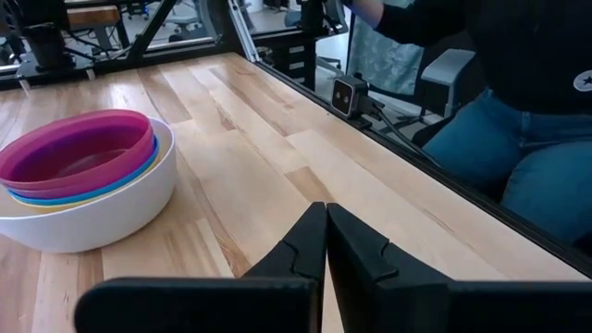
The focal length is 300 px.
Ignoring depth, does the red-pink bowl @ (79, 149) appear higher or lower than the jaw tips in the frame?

higher

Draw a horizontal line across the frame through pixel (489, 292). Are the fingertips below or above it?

above

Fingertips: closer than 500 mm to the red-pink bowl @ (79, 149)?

yes

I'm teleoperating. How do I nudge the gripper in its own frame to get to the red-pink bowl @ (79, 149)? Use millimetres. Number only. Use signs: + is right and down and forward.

-239, 30, 200

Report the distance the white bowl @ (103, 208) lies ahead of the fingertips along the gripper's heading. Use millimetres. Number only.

104

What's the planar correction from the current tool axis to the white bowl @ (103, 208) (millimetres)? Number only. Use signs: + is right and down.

-159, 49

